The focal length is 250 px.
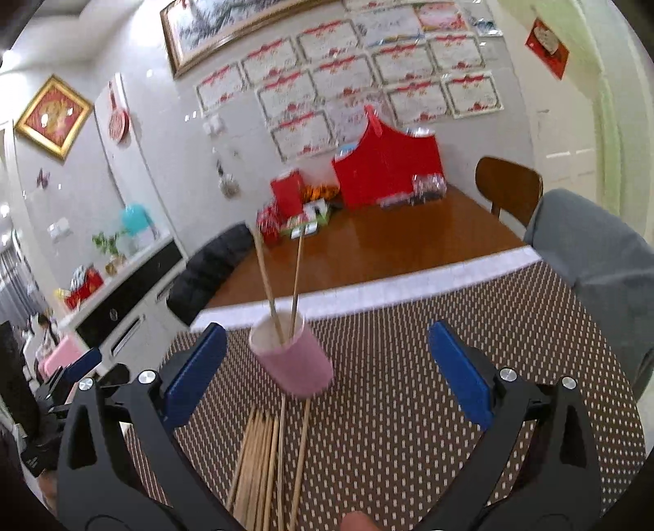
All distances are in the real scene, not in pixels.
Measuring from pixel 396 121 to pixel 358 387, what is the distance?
1.038 m

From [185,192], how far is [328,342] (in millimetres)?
1283

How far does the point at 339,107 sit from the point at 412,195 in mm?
509

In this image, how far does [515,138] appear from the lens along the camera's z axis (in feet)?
2.915

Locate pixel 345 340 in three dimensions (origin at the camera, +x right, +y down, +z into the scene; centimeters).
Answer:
(2.8, 14.3, 39.6)

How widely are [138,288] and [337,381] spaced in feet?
4.080

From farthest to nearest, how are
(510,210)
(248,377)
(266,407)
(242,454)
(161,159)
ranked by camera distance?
1. (161,159)
2. (510,210)
3. (248,377)
4. (266,407)
5. (242,454)

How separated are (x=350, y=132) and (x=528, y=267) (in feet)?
2.976

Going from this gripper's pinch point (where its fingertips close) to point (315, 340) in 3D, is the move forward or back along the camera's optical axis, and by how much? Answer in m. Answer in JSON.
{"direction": "forward", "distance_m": 0.188}

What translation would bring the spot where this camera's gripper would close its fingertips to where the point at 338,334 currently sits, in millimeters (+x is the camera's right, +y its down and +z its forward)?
(16, 102, 284)

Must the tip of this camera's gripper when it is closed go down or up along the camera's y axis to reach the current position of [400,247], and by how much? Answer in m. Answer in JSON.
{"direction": "up", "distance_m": 0.048}

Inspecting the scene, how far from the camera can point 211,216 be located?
130.7 centimetres

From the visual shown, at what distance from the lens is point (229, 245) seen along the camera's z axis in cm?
95.0

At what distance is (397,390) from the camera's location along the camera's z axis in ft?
0.918

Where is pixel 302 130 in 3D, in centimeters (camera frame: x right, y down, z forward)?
(-11.8, -55.3, 104.2)

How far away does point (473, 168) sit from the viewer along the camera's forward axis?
1002 millimetres

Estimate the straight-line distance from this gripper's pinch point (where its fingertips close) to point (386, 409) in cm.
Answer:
21.7

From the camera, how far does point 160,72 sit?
0.906 m

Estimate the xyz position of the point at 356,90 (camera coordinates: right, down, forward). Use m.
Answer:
(0.122, -0.704, 0.926)

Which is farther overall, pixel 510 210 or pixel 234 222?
pixel 234 222

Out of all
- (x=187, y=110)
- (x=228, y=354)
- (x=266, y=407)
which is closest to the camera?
(x=266, y=407)

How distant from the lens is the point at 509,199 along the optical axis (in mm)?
683

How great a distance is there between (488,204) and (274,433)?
128.0 centimetres

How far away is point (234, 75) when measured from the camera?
36.56 inches

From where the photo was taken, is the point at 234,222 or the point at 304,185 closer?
the point at 304,185

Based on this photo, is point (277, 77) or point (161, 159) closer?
point (277, 77)

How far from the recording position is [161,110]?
1026mm
